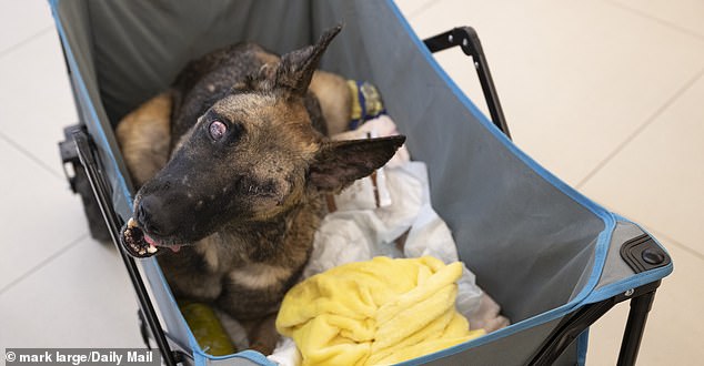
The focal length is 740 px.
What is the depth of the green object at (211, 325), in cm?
168.3
